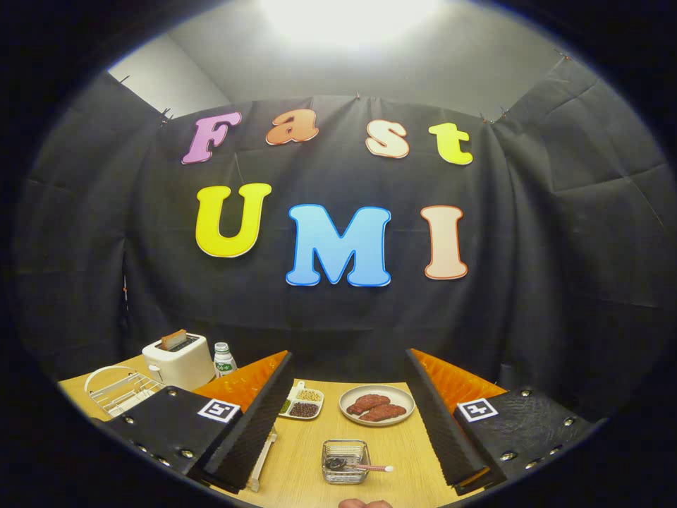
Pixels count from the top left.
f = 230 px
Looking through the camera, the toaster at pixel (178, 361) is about 0.40 meters away.
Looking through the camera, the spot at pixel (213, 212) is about 0.76 meters away.
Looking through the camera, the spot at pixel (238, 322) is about 0.72 meters away.
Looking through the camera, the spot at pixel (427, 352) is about 0.71 meters away.
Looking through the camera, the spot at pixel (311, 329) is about 0.72 meters away.
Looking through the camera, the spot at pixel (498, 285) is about 0.70 meters away.
